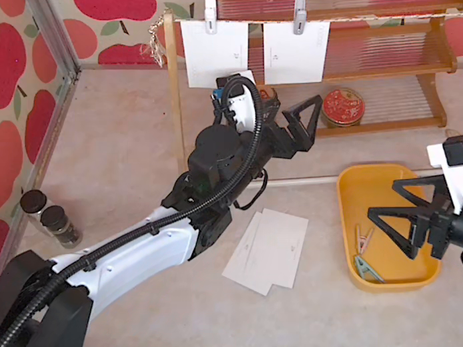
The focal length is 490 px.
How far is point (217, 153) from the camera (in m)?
0.609
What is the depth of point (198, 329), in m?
0.839
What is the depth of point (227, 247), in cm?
93.3
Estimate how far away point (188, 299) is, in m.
0.871
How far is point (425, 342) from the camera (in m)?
0.827
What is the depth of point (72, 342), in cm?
43.9
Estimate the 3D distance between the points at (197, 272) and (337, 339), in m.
0.279
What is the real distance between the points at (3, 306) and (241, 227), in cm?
53.6
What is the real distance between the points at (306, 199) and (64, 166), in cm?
53.4
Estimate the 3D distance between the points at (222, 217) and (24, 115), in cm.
65.0
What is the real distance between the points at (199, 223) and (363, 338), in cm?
41.0
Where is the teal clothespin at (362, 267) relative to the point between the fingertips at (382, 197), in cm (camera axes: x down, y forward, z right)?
16.3, 20.2, 0.7
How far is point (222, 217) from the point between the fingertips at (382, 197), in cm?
22.4
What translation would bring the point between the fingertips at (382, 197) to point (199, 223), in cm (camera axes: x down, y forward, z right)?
1.9, -7.2, -24.6
